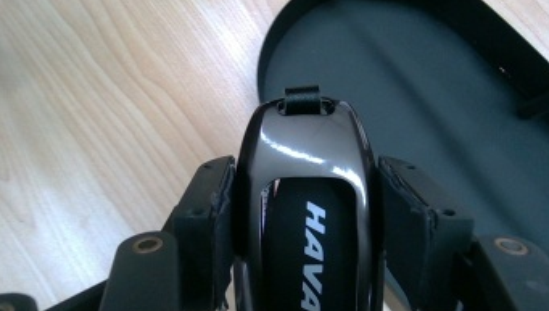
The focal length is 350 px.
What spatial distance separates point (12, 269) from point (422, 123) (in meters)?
0.295

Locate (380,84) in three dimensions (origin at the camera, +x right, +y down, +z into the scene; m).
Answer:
(0.073, -0.048, 0.240)

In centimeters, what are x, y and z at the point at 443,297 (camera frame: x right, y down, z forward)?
(3.5, 3.0, 7.2)

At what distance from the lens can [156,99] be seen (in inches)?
9.85

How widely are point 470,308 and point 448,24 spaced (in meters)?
0.231

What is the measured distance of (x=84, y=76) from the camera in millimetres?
258

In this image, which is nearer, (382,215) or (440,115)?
(382,215)

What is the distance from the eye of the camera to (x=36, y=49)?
265mm

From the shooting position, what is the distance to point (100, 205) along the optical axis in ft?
0.784

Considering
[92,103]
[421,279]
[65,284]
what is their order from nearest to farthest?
[421,279]
[65,284]
[92,103]

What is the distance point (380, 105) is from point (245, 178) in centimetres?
17.1

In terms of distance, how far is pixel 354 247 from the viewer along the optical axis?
3.36 inches

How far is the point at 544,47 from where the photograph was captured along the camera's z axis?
0.236 metres

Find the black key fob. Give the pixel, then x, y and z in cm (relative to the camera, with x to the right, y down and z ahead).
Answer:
(305,245), at (0.8, 2.2, 8.6)

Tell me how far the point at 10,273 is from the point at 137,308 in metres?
0.249

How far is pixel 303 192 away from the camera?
8.7 cm

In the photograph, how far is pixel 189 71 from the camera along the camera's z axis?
0.252 meters

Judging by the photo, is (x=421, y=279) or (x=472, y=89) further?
(x=472, y=89)
